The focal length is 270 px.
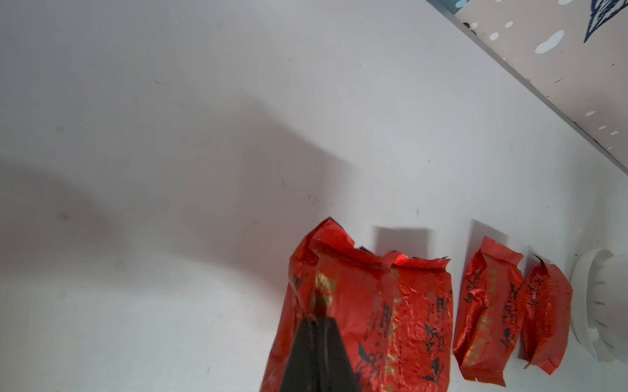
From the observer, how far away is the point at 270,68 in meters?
0.156

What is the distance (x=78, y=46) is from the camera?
0.382 feet

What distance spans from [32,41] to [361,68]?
172 millimetres

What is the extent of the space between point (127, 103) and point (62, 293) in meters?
0.080

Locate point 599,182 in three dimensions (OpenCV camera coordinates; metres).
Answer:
(0.401, -0.018, 0.368)

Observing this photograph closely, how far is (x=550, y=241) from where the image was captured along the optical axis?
29.8 centimetres

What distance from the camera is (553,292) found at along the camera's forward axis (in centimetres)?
25.2

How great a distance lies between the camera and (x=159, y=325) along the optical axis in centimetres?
12.9

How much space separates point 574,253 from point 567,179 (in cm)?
8.5

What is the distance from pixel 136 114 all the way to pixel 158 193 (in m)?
0.036

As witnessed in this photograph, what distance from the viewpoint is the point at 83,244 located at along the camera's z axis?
117mm

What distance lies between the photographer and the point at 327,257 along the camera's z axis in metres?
0.101

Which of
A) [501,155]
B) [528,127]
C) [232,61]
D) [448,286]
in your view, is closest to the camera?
[232,61]

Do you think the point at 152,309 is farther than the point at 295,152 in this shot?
No

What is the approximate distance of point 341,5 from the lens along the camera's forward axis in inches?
7.12

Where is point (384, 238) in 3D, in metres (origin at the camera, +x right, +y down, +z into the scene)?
(0.050, 0.028, 0.191)

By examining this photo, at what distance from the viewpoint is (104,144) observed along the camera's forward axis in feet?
0.395

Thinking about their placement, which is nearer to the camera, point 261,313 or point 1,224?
point 1,224

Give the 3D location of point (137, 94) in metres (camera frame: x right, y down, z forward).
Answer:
(-0.084, -0.046, 0.126)

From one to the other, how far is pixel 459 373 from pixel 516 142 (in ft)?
0.708

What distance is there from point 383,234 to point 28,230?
0.599 feet

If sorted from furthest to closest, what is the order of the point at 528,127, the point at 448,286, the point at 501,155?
the point at 528,127, the point at 501,155, the point at 448,286

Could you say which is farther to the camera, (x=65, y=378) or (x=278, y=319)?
(x=278, y=319)
